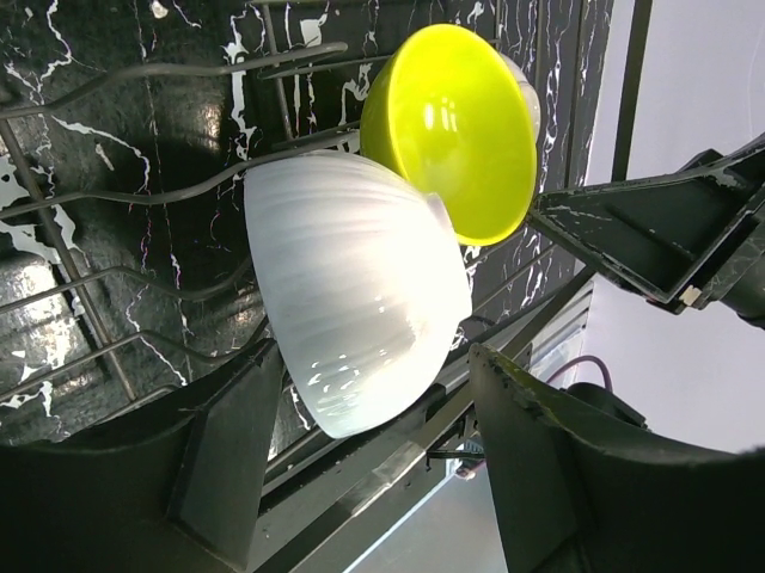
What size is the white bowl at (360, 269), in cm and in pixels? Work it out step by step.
True span ≈ 9.4 cm
Edge pixels: (320, 153), (405, 408)
Apparent span = √((405 − 320)² + (408 − 153)²) = 269 px
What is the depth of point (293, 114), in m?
0.25
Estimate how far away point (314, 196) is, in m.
0.15
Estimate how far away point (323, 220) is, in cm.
14.3
